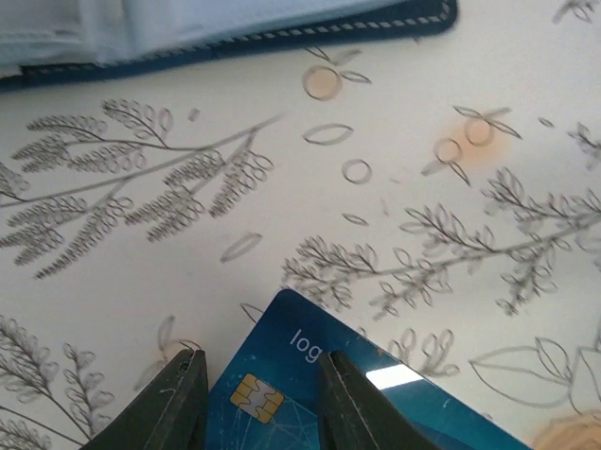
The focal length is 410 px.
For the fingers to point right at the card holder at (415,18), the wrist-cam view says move up.
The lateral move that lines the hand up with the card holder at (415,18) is 3.4 centimeters right.
